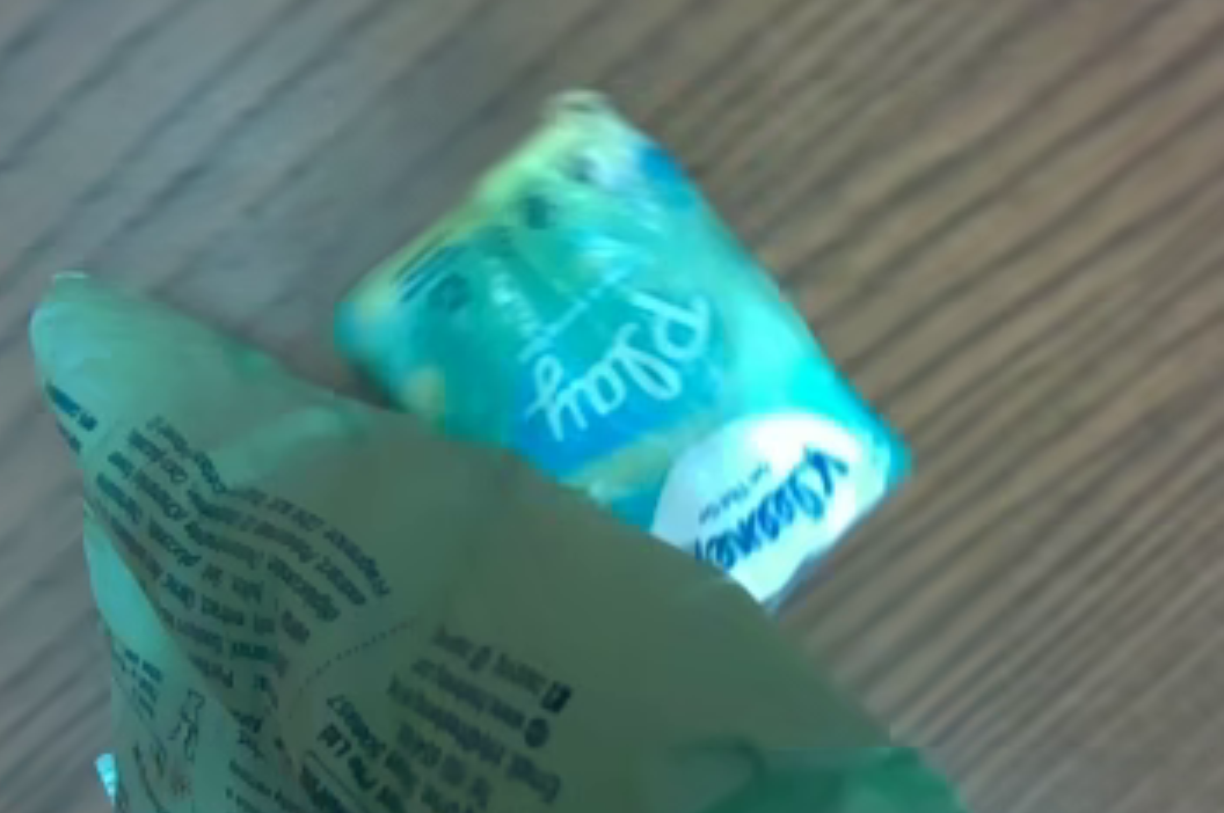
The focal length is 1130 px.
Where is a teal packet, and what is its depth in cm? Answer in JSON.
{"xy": [575, 328], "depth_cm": 15.8}
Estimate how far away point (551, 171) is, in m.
0.16
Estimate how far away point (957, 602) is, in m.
0.20
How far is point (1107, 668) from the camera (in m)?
0.21
